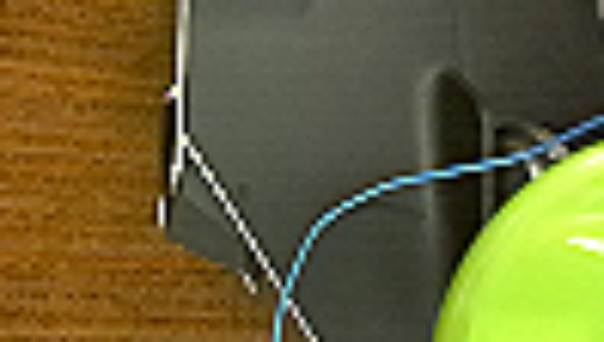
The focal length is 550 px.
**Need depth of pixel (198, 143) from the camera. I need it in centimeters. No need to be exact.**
41 cm

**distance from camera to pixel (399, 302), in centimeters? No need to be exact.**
41 cm

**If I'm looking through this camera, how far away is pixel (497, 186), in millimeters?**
392 mm

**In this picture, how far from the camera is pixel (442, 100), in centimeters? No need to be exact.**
44 cm

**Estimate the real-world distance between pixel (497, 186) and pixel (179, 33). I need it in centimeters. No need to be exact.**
26 cm

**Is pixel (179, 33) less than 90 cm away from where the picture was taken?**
yes

